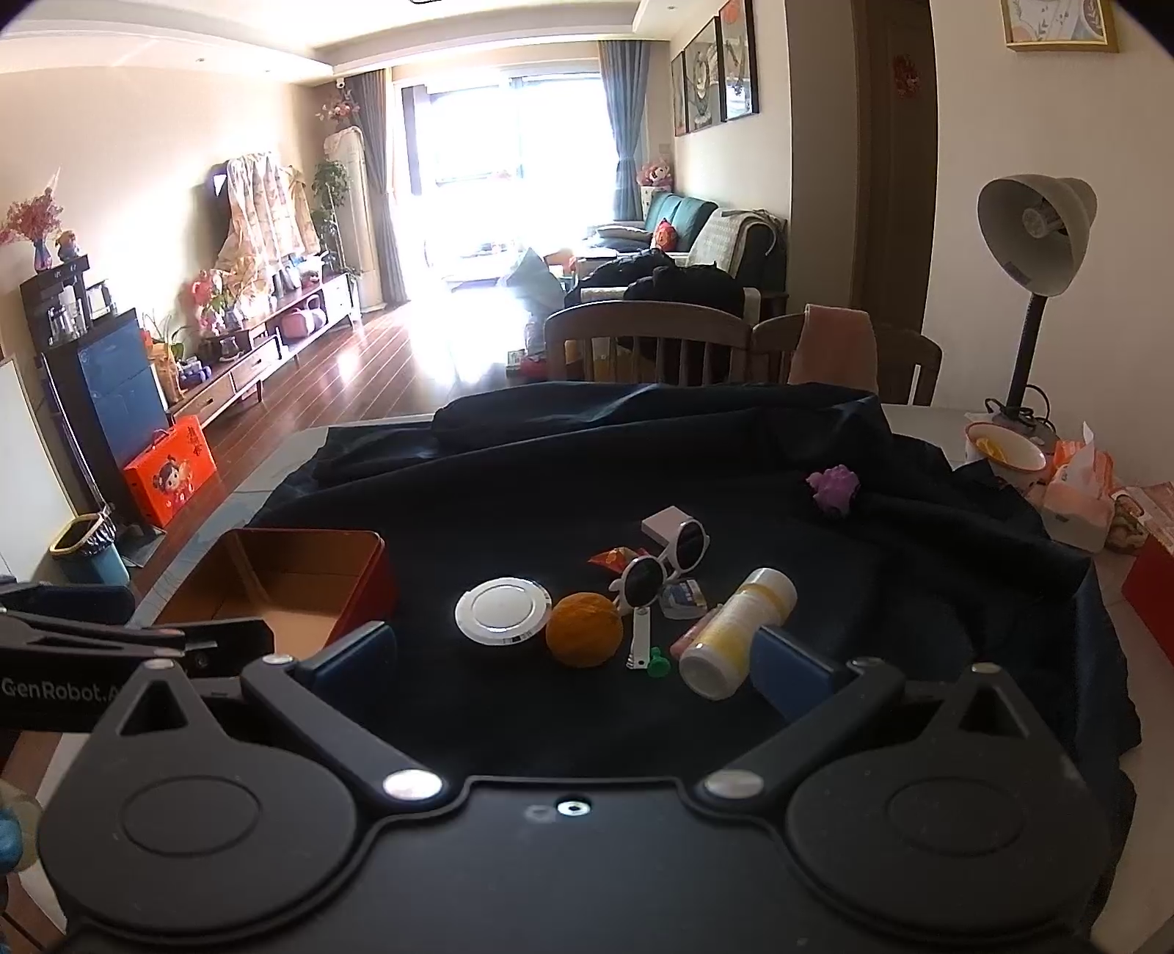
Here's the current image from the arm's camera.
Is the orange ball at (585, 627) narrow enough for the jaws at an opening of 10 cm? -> yes
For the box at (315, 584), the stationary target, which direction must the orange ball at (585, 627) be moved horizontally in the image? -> left
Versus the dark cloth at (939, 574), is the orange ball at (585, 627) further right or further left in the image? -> left
